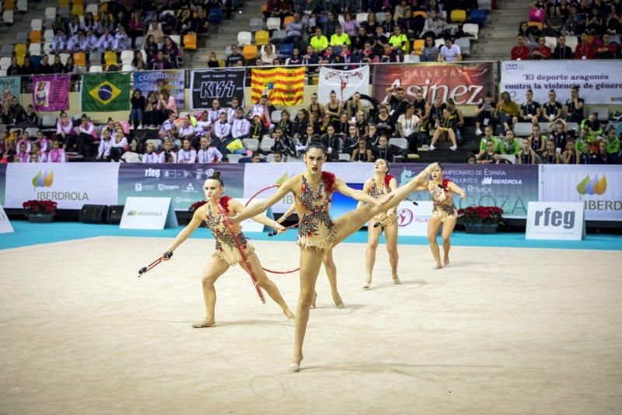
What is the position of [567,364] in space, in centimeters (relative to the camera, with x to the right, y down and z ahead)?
(235, 145, 643)

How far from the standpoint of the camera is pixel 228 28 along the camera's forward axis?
99.6 ft

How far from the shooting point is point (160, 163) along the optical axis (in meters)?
21.9

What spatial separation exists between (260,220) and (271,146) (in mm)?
14446

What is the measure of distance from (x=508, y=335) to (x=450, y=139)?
47.3 feet

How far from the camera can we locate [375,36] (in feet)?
81.4

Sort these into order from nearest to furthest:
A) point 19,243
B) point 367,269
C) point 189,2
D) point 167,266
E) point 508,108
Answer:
1. point 367,269
2. point 167,266
3. point 19,243
4. point 508,108
5. point 189,2

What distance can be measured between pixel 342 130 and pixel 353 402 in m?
17.2

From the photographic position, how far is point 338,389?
575cm

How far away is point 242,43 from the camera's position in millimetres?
28453

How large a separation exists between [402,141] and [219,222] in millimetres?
13654

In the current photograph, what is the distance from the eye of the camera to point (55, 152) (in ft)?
79.8

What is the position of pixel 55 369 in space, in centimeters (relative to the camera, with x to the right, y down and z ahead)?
(-234, 149, 642)

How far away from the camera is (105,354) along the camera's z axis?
694cm

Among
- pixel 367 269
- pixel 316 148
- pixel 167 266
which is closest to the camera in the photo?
pixel 316 148

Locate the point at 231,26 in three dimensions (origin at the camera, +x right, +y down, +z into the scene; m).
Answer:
(-3.45, -7.83, 30.34)

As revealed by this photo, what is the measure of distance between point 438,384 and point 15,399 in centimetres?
343

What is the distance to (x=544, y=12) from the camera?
80.5 ft

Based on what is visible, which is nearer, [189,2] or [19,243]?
[19,243]

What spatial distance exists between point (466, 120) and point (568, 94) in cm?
320

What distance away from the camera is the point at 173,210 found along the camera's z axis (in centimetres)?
2142

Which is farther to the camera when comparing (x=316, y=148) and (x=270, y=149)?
(x=270, y=149)
